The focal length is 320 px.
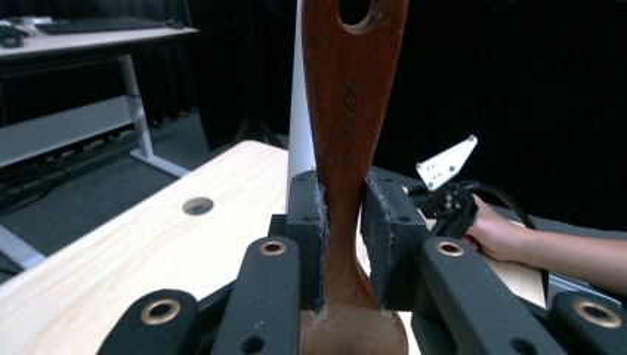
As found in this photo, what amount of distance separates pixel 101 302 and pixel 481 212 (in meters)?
0.492

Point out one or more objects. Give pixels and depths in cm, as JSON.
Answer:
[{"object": "wooden utensil", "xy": [348, 148], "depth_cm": 9.2}]

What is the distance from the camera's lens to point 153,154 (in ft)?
6.013

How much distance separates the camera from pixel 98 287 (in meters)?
0.385

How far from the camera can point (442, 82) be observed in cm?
119.2

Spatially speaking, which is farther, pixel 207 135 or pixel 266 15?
pixel 207 135

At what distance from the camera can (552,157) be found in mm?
1161

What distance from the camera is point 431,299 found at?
0.070m

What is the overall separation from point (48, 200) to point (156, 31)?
98.3 centimetres

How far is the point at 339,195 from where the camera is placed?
98mm

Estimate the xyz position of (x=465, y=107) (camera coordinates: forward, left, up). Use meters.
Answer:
(1.199, -0.568, 0.265)

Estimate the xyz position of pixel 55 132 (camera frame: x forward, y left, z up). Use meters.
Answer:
(1.451, 1.178, 0.207)

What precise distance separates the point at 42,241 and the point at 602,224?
2214mm

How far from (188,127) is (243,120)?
82.2 cm

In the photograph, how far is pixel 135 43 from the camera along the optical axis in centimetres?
106.9

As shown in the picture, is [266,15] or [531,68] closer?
[531,68]

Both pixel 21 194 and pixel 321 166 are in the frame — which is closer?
pixel 321 166

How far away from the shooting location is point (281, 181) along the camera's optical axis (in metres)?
0.609
